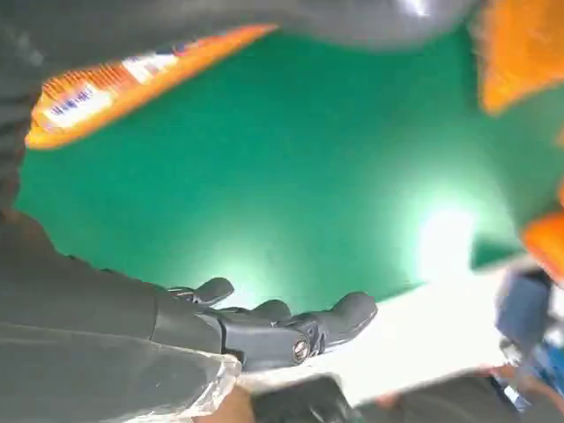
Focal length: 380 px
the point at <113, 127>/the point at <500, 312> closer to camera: the point at <113, 127>
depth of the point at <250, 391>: 86.5 cm
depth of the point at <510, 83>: 35.2 cm
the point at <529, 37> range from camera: 32.2 cm
